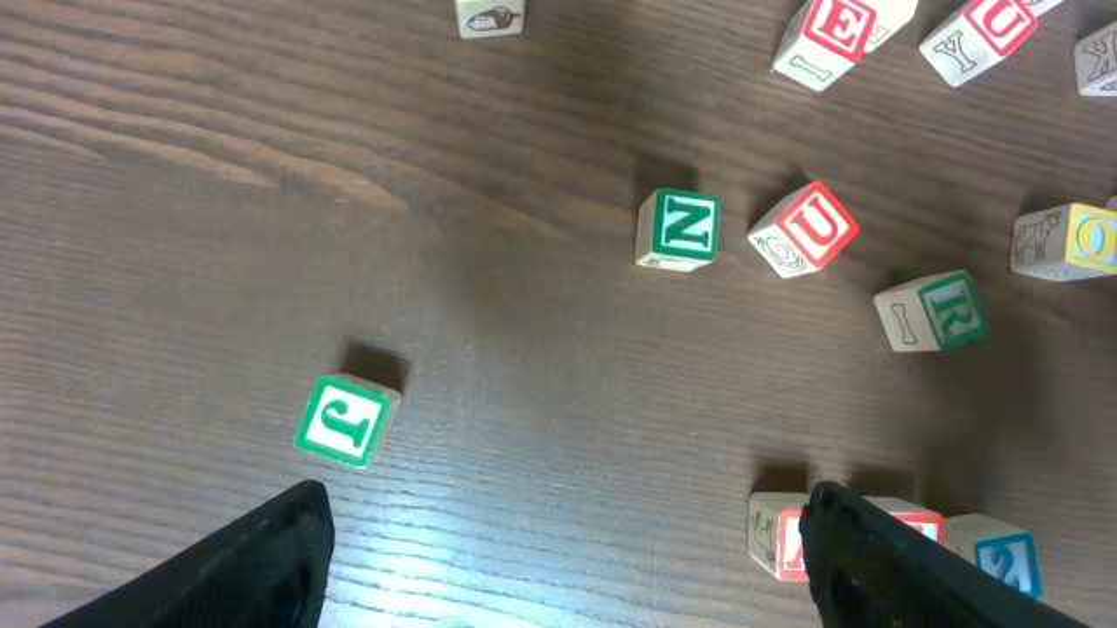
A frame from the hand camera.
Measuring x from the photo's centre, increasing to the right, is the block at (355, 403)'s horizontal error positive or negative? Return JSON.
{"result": "negative"}
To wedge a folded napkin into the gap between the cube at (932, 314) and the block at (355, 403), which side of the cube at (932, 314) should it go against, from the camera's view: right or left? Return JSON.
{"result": "left"}
